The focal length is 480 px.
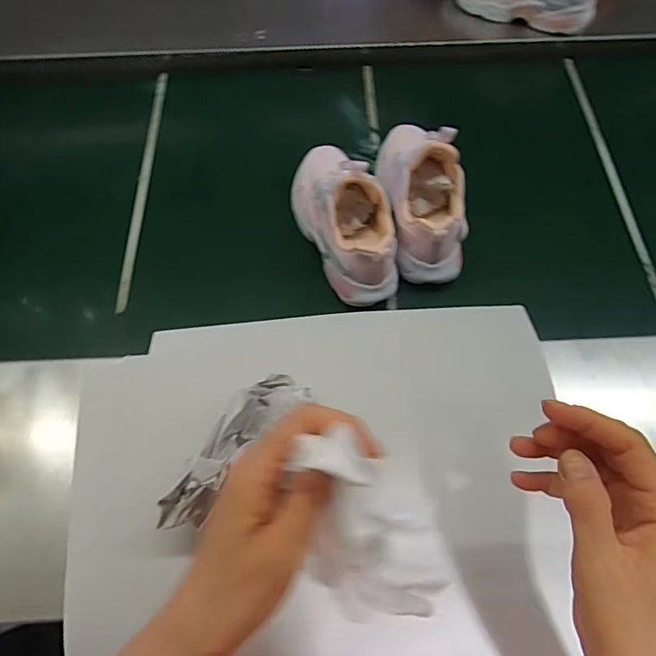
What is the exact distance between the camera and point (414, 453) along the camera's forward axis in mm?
393

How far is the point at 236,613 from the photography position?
21.0cm

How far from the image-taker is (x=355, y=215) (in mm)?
545

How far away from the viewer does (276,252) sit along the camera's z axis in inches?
26.61

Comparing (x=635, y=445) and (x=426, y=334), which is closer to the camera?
(x=635, y=445)

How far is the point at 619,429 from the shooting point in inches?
9.45

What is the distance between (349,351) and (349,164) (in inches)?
8.19

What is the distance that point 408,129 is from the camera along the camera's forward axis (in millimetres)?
589

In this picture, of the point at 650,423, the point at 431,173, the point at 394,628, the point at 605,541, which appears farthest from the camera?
the point at 431,173

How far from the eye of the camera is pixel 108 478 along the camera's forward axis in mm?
385

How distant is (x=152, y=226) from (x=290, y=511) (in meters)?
0.507

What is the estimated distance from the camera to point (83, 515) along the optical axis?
0.369m

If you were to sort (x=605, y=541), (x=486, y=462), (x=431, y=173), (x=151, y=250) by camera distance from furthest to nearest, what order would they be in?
1. (x=151, y=250)
2. (x=431, y=173)
3. (x=486, y=462)
4. (x=605, y=541)

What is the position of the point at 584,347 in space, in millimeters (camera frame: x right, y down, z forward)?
(264, 20, 499)

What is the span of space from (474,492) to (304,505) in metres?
0.197

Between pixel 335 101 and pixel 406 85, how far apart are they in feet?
0.513

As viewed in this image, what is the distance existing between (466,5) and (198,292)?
1.933 ft

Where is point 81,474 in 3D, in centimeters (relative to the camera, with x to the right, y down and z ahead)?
(-19.3, 11.4, 37.9)

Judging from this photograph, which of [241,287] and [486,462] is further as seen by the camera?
[241,287]

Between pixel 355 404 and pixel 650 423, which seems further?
pixel 650 423

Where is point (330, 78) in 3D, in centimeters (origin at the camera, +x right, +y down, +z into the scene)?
(0.3, -37.9, 73.4)

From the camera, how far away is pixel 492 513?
14.42 inches

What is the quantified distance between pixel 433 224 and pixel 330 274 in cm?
12.8
